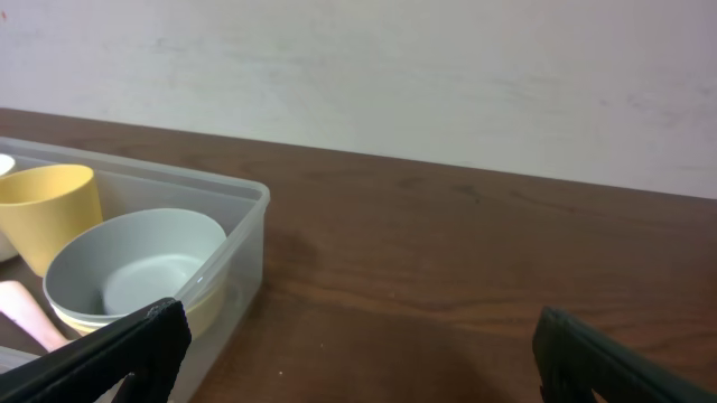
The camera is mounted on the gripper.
> In this image, how far are the gripper's fingertips from the container at (140, 185)?
A: 30.0 cm
B: 6.9 cm
C: 14.4 cm
A
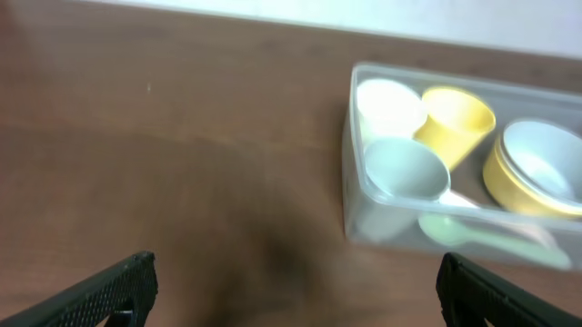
> In this image, how far are the gripper's fingertips from the spoon at (449, 232)?
A: 13.4 cm
B: 21.3 cm
B
